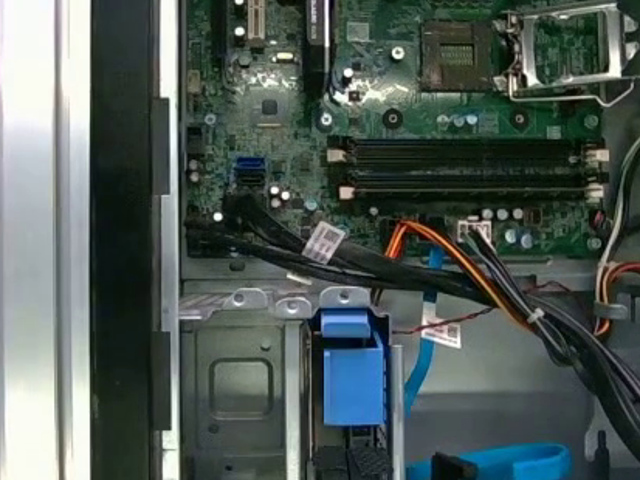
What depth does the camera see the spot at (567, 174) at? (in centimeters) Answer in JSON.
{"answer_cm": 35.4}
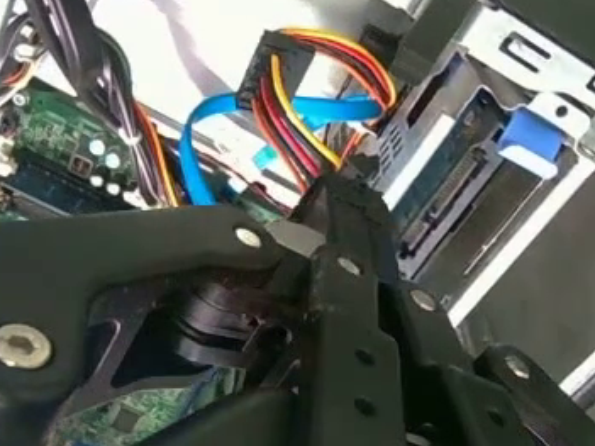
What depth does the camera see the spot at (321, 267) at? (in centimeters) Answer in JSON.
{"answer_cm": 11.4}
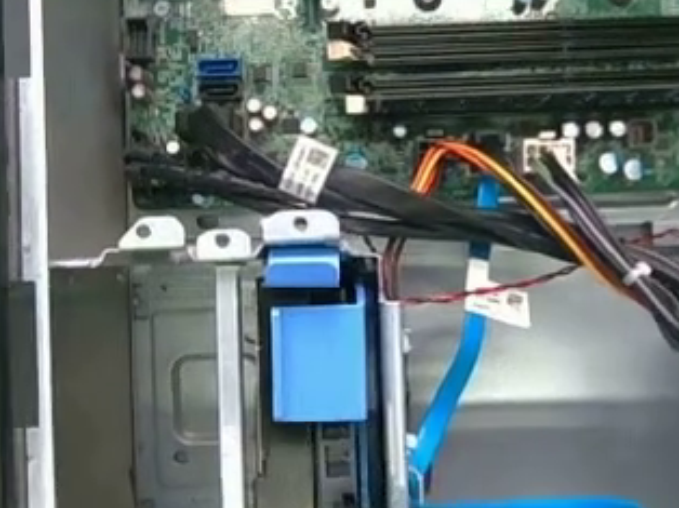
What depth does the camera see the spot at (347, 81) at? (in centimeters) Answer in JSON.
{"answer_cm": 31.9}
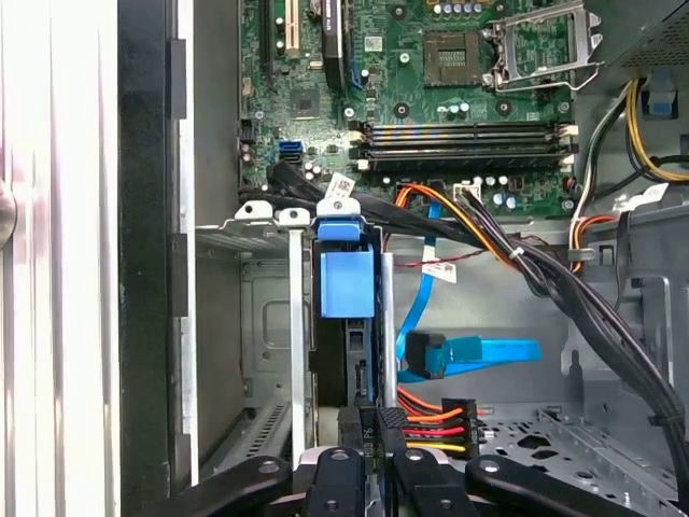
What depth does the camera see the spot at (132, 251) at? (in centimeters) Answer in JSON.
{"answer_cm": 15.8}
